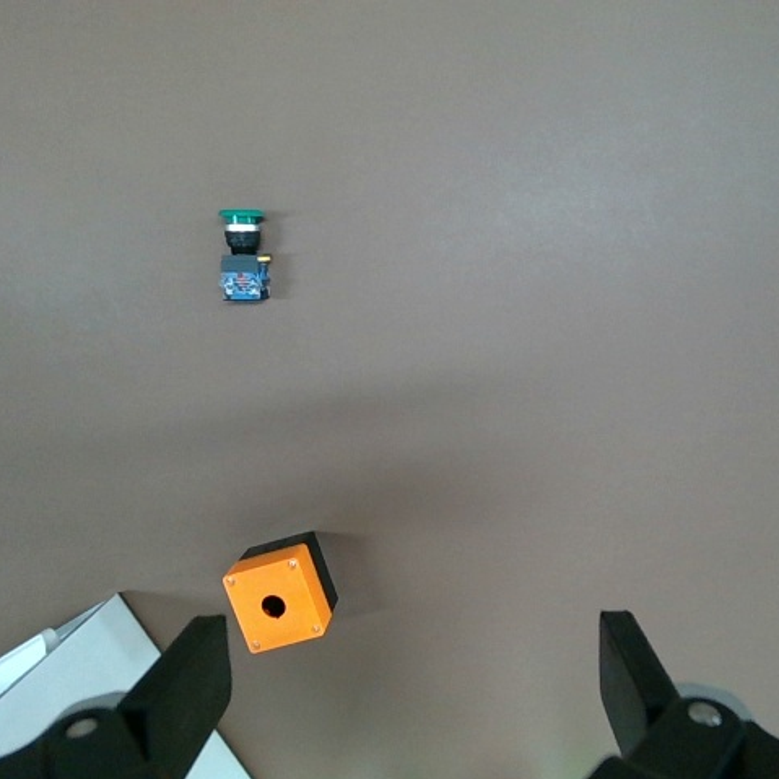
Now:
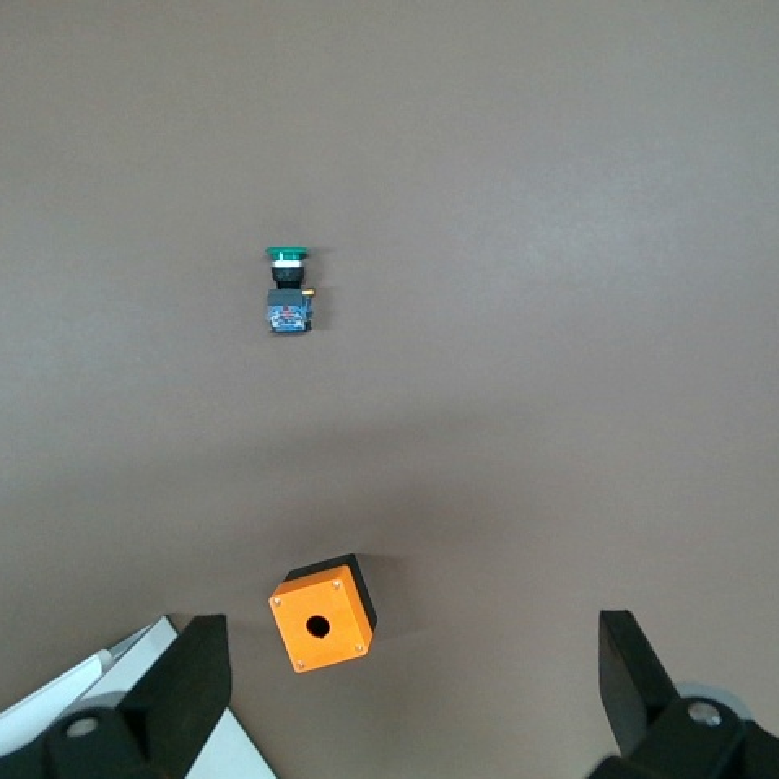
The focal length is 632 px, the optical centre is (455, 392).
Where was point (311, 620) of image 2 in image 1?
[266, 600]
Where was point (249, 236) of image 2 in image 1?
[202, 197]
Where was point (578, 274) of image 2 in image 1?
[549, 244]
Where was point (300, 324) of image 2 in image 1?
[255, 292]
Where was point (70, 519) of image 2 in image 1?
[17, 494]
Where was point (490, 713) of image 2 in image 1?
[452, 693]
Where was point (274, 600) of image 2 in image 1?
[228, 579]
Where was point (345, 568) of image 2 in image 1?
[303, 547]
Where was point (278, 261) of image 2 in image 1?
[232, 224]
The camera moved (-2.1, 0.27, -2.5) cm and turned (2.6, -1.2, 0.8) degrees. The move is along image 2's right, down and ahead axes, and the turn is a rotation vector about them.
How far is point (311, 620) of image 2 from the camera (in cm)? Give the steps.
Match in image 1: (266, 600)
Lens distortion: small
With the camera's turn undone = (266, 600) rotated by (-2.6, 1.2, -0.8) degrees = (281, 633)
Disparity in x = 281 − 311 = -30 px
Pixels from centre = 281 − 455 = -174 px
Depth = (focal length × move right − pixels from centre × move ahead) ÷ disparity = (632 × (-2.1) − (-174) × (-2.5)) ÷ (-30) = (-1327.2 − 435) ÷ (-30) = -1762.2 ÷ (-30) = 58.7 cm
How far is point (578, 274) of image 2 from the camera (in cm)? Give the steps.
Match in image 1: (549, 244)
Lens distortion: small
With the camera's turn undone = (549, 244) rotated by (-2.6, 1.2, -0.8) degrees = (560, 272)
Disparity in x = 560 − 578 = -18 px
Pixels from centre = 560 − 455 = 105 px
Depth = (focal length × move right − pixels from centre × move ahead) ÷ disparity = (632 × (-2.1) − 105 × (-2.5)) ÷ (-18) = (-1327.2 − (-262.5)) ÷ (-18) = -1064.7 ÷ (-18) = 59.2 cm
